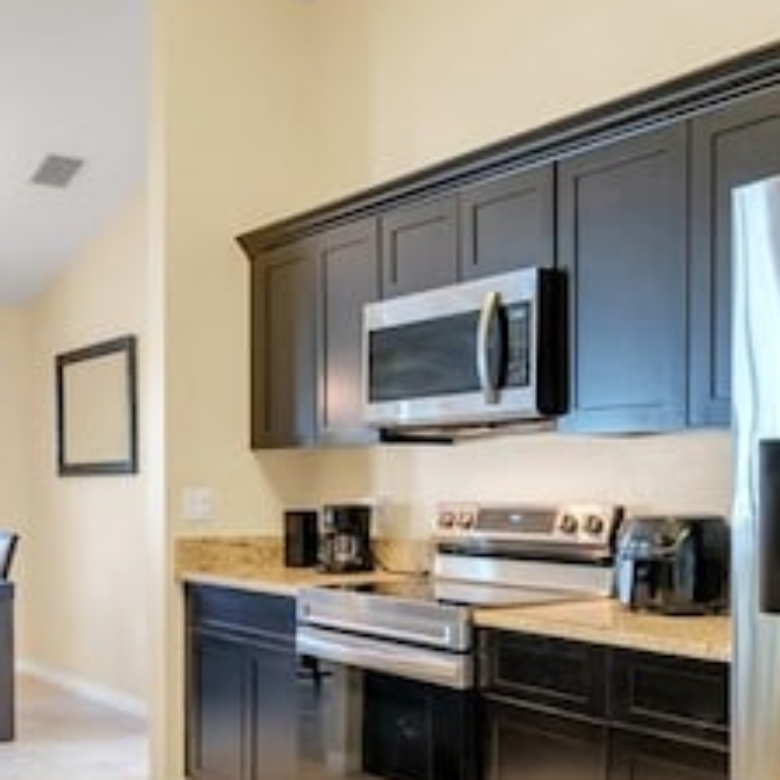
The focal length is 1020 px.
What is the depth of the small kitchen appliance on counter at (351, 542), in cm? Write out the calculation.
Opposite edges: (347, 502), (347, 573)
Actual span: about 29.0 cm
Span in pixels = 573 - 502 = 71 px
Distance = focal length * actual span / span in pixels = 1020 * 29.0 / 71 = 416.6 cm
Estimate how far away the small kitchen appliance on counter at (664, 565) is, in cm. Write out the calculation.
Opposite edges: (614, 565), (729, 565)
Actual span: about 31.2 cm
Span in pixels = 729 - 614 = 115 px
Distance = focal length * actual span / span in pixels = 1020 * 31.2 / 115 = 276.7 cm
